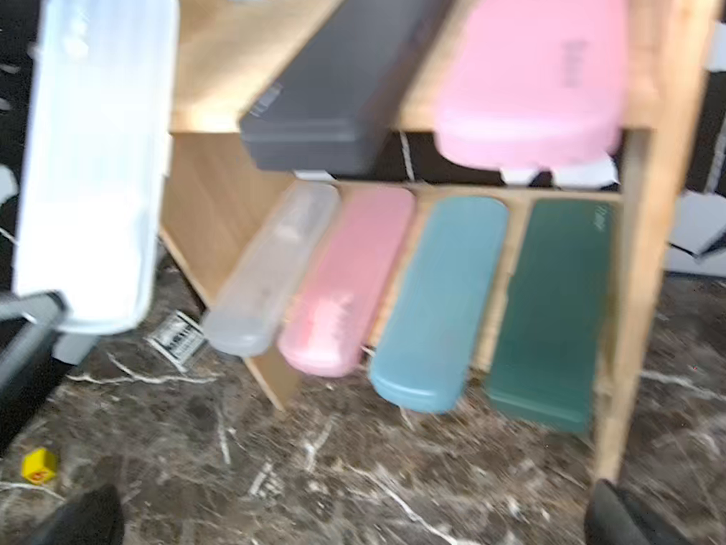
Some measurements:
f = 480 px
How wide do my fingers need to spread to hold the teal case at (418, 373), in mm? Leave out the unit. 72
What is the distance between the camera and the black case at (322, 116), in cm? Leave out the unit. 21
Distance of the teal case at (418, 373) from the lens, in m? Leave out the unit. 0.37
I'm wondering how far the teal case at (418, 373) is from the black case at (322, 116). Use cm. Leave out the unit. 22
